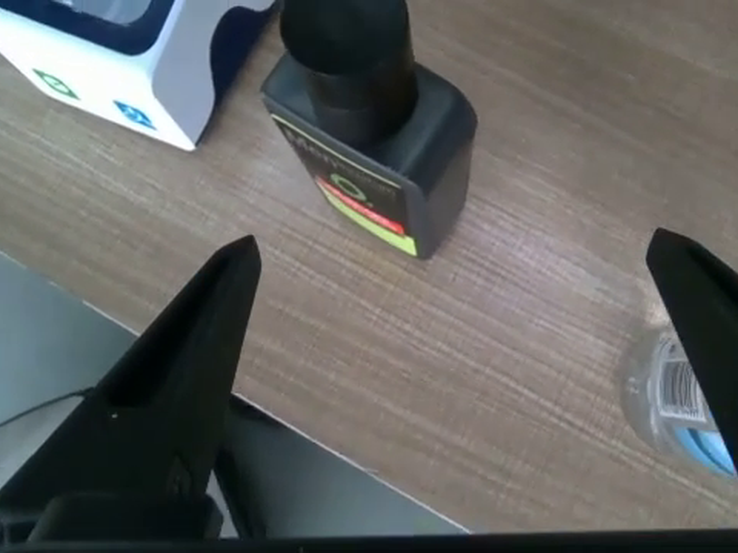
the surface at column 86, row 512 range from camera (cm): 6
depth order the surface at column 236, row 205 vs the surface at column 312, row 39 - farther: surface at column 236, row 205
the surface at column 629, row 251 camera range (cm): 24
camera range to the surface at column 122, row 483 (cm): 7
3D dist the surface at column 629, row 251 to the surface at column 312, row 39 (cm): 19
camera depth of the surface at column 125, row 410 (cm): 8
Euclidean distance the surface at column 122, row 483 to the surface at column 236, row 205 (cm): 21
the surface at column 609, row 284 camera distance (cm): 23
